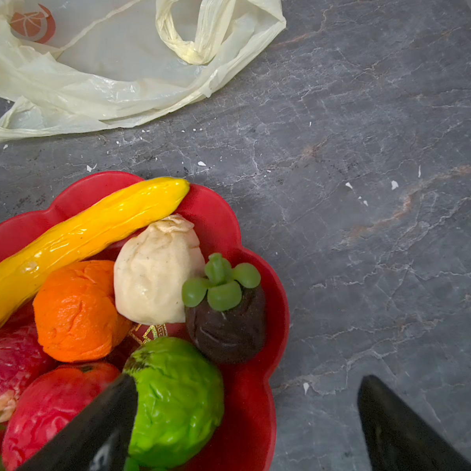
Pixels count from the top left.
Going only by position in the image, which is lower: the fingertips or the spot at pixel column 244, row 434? the spot at pixel column 244, row 434
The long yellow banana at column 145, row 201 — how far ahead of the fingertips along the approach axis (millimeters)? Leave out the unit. 138
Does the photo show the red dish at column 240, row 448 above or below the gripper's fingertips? below
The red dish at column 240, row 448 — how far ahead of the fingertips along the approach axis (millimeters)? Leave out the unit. 29
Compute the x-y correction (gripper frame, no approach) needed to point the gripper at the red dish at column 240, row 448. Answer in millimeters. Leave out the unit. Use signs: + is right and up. [-4, -97]
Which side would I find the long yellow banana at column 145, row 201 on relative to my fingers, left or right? left
